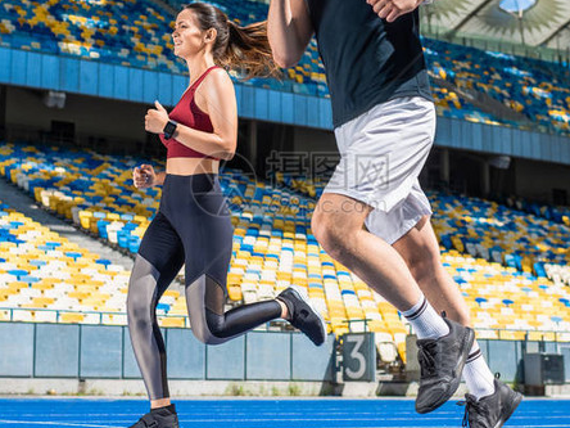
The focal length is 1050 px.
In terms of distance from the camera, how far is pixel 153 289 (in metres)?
5.37

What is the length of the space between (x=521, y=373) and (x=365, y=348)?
3309 millimetres

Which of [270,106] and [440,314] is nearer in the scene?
[440,314]

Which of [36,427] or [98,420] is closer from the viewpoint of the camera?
[36,427]

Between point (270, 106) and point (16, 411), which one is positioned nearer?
point (16, 411)

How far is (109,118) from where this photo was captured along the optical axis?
114 feet

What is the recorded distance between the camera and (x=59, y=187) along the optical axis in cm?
2707

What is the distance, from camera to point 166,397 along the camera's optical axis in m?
5.41

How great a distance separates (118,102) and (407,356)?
19236 mm

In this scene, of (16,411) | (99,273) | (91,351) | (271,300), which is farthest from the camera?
(99,273)

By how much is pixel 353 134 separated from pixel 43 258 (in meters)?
17.5

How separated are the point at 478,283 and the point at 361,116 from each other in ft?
73.5

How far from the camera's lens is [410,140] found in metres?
4.10

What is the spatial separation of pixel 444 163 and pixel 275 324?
21.1 meters

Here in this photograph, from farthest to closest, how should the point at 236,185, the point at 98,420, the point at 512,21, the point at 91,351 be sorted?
the point at 512,21
the point at 236,185
the point at 91,351
the point at 98,420

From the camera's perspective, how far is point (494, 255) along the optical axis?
2944 cm

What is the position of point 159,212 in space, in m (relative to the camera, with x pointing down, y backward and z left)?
(-0.01, -5.53, 0.66)

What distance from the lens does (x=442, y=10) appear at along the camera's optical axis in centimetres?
4263

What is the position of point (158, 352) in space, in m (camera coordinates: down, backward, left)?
(0.71, -5.44, 0.65)

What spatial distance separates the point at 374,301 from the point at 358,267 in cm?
1847

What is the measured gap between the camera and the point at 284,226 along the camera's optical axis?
2725 centimetres

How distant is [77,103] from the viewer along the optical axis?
113 ft

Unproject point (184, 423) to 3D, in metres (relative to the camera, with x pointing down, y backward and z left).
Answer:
(1.51, -7.65, 0.73)
